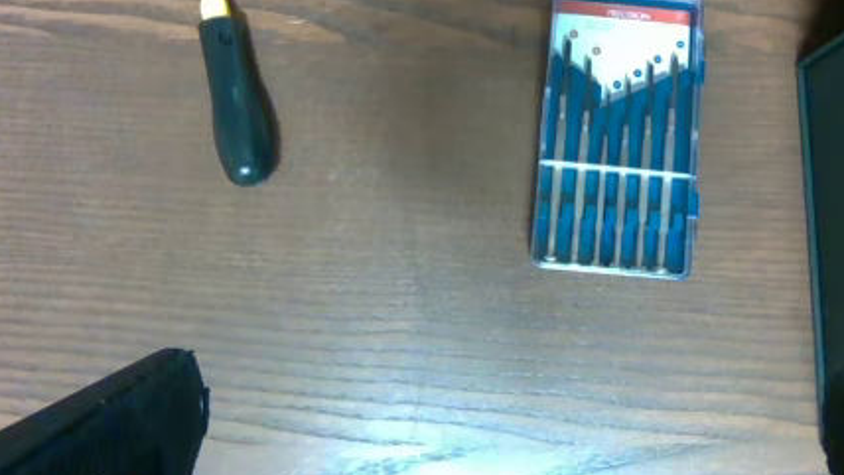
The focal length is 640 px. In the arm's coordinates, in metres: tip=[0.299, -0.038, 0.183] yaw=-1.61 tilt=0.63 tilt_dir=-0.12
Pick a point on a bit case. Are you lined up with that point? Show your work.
Bit case: at (626, 66)
Going straight down, the gripper lands at: (490, 314)
Error right in the picture: about 0.062 m
Error up in the picture: about 0.115 m
Picture right, in the arm's axes = (cos(yaw), sin(yaw)) = (cos(-1.61), sin(-1.61)) = (-0.039, -0.999)
Picture up, in the arm's axes = (-sin(yaw), cos(yaw)) = (0.999, -0.039)
Move = error right * picture right + error up * picture up = 0.062 * (-0.039, -0.999) + 0.115 * (0.999, -0.039) = (0.112, -0.066) m
Target = tip + move = (0.299, -0.038) + (0.112, -0.066) = (0.411, -0.104) m
Length of the move = sqrt(0.112^2 + (-0.066)^2) = 0.130 m
Lined up (within 0.02 m)? 0.130 >= 0.02, so no
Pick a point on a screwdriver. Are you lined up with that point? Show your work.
Screwdriver: at (241, 103)
Going straight down, the gripper lands at: (490, 314)
Error right in the picture: about -0.110 m
Error up in the picture: about 0.089 m
Picture right, in the arm's axes = (cos(yaw), sin(yaw)) = (cos(-1.61), sin(-1.61)) = (-0.039, -0.999)
Picture up, in the arm's axes = (-sin(yaw), cos(yaw)) = (0.999, -0.039)
Move = error right * picture right + error up * picture up = -0.110 * (-0.039, -0.999) + 0.089 * (0.999, -0.039) = (0.093, 0.106) m
Target = tip + move = (0.299, -0.038) + (0.093, 0.106) = (0.392, 0.068) m
Length of the move = sqrt(0.093^2 + 0.106^2) = 0.141 m
Lined up (within 0.02 m)? 0.141 >= 0.02, so no
